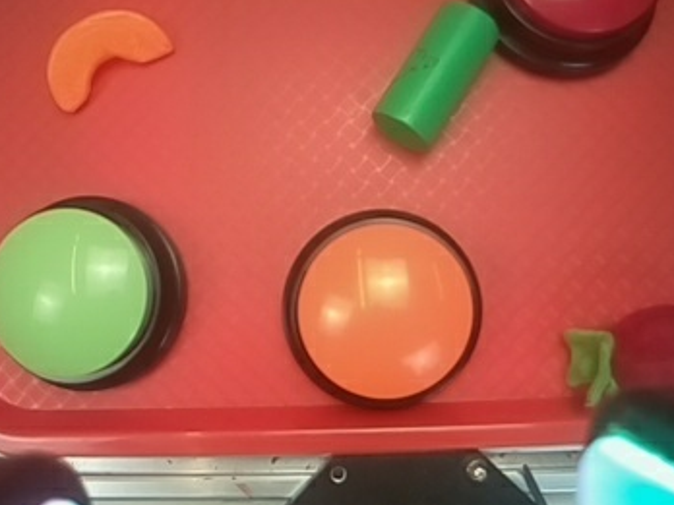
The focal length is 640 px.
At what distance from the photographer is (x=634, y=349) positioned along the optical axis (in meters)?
0.267

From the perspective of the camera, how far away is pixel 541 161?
0.299 meters

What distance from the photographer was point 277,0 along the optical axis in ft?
1.011

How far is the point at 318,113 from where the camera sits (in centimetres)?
30.2

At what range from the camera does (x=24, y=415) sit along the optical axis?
28.8 cm

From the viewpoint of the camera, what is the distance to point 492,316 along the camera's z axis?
0.958ft

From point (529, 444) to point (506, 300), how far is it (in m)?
0.064

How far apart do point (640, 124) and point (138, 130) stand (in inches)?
9.39

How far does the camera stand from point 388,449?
27.7 cm

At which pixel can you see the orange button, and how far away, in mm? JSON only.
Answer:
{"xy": [386, 306], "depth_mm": 259}

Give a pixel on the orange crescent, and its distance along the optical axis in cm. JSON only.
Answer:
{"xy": [107, 55], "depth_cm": 30.1}

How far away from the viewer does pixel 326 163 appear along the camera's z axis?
30.0 centimetres

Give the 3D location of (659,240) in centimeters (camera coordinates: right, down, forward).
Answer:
(15.1, -0.6, 29.4)

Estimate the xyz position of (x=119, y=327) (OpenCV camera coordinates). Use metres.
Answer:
(-0.090, 0.031, 0.264)

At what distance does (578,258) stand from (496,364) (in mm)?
63

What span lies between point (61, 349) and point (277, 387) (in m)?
0.094
